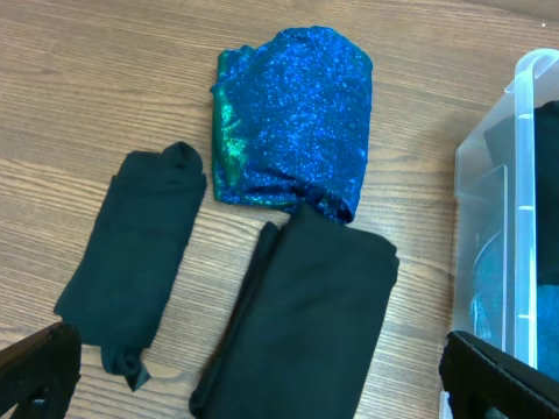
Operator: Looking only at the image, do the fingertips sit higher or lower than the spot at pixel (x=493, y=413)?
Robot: In the image, the fingertips appear higher than the spot at pixel (x=493, y=413).
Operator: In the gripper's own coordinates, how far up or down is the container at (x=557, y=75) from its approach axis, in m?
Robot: Go 0.03 m up.
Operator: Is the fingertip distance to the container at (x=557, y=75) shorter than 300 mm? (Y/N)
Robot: N.
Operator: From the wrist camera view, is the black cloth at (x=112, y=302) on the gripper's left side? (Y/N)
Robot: Y.
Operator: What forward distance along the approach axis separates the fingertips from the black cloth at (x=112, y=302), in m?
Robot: Roughly 0.20 m ahead of the tips.
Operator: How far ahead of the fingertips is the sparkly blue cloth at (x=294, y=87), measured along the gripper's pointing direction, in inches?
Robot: 13 in from the fingertips.
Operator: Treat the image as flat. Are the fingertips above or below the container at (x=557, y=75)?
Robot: In the image, the fingertips are below the container at (x=557, y=75).
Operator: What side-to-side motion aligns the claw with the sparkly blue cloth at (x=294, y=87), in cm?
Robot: Probably 3 cm right.
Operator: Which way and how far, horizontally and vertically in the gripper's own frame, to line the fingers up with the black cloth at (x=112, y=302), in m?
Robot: Move 0.14 m left and 0.16 m down.
